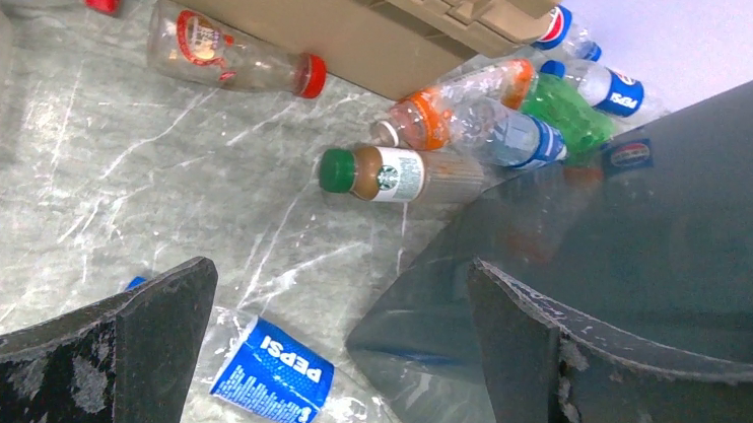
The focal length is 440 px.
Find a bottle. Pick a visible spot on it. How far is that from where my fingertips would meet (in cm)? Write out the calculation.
Where the fingertips would meet: pixel (339, 267), depth: about 14.9 cm
Bottle: pixel (201, 51), depth: about 33.4 cm
Forward = object depth - fingertip depth = 33.4 - 14.9 = 18.5 cm
Right of the fingertips: about -11.3 cm
Down from the fingertips: about -14.4 cm
Straight-line distance = sqrt(forward^2 + right^2 + down^2) = sqrt(18.5^2 + (-11.3)^2 + (-14.4)^2) = 26.0 cm
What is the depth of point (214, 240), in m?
0.370
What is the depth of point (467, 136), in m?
0.449
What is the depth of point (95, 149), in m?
0.339
